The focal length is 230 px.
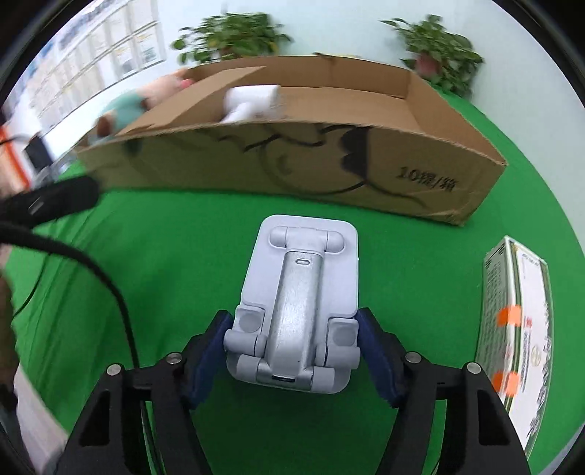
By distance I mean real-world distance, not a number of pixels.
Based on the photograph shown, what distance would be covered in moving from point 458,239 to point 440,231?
0.02 metres

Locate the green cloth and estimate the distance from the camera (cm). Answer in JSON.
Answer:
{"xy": [204, 263], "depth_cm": 15.0}

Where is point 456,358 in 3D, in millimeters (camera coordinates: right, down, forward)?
(106, 68, 106)

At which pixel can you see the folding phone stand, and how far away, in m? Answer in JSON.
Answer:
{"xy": [297, 303], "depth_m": 0.105}

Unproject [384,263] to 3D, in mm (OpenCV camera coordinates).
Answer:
(64, 7, 147)

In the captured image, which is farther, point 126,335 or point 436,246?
point 436,246

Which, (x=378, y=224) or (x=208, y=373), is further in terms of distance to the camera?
(x=378, y=224)

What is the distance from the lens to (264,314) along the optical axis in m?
0.11

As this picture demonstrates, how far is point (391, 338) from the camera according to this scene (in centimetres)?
8.5

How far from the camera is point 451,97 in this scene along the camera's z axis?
54.7 cm

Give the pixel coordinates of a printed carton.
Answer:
[518,329]

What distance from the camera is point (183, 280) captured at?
0.14 m

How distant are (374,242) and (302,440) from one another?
0.14 m

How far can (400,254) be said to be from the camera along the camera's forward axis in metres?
0.15

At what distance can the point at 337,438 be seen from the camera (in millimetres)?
88

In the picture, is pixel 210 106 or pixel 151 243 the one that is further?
pixel 210 106

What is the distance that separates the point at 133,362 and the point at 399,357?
6.11 inches

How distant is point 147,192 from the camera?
0.20 meters

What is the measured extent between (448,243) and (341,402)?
0.15 m

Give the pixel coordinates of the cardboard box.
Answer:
(329,163)

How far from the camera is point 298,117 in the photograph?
273 millimetres
